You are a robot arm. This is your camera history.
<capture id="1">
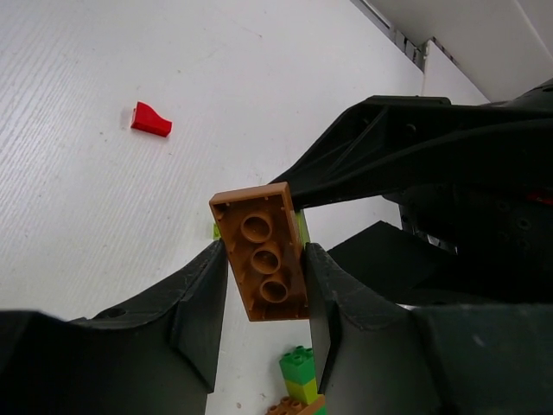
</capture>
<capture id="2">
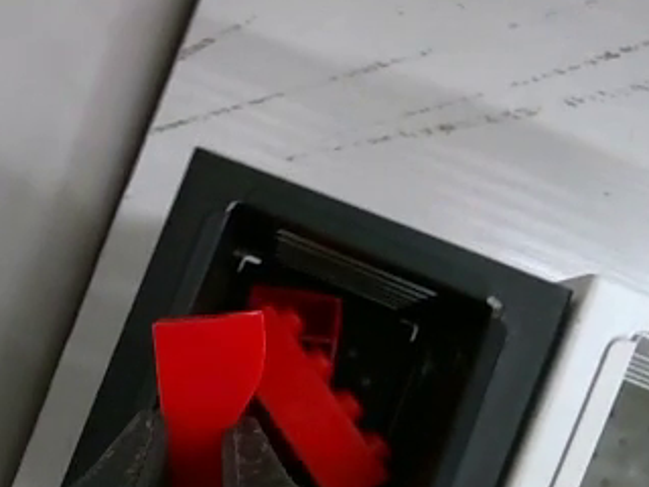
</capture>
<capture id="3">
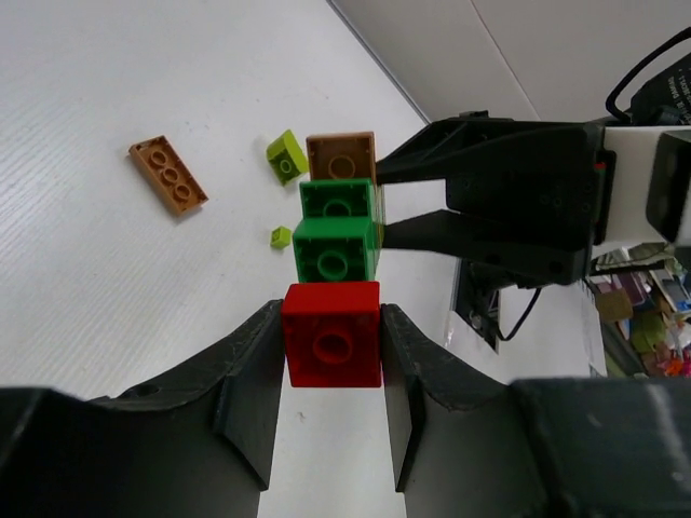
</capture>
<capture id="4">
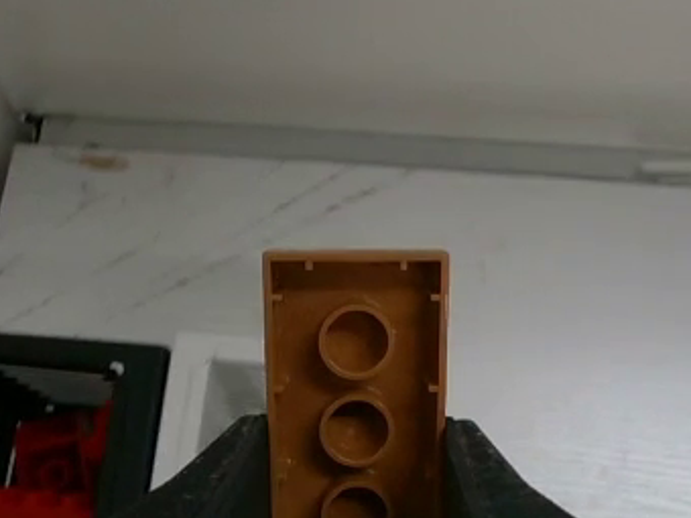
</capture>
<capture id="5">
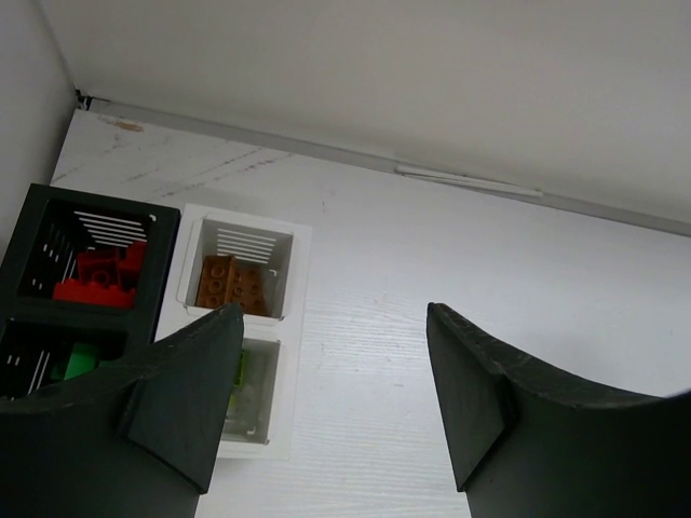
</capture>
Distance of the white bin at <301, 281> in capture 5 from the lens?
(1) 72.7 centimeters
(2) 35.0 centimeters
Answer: (2)
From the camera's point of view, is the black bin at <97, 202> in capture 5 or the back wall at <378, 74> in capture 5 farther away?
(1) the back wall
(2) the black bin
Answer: (1)
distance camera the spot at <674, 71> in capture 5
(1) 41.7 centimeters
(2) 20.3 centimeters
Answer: (1)
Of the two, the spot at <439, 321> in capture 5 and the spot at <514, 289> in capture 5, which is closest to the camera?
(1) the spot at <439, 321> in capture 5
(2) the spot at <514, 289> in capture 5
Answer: (1)
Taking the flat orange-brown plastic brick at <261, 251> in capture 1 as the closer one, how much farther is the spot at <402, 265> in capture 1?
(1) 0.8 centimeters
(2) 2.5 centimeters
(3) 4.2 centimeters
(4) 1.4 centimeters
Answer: (2)
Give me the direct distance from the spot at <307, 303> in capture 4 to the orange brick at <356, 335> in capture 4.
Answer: 1.0 centimeters
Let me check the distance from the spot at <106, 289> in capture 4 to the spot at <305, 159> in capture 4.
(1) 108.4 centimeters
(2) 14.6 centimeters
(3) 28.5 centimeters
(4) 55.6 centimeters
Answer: (2)
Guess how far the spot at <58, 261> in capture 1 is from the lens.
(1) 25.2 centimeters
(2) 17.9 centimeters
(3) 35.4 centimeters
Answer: (1)
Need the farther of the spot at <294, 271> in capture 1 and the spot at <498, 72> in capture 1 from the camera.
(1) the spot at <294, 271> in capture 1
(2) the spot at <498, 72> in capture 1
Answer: (2)
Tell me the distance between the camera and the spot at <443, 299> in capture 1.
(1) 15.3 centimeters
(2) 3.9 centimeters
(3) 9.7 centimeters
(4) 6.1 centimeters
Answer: (1)
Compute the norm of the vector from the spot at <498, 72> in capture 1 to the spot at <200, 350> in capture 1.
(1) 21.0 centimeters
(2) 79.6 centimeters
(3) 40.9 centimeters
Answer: (2)
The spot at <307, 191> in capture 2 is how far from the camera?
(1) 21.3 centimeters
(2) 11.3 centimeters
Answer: (1)
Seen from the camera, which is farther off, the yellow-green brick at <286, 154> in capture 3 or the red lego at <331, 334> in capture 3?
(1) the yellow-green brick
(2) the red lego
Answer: (1)
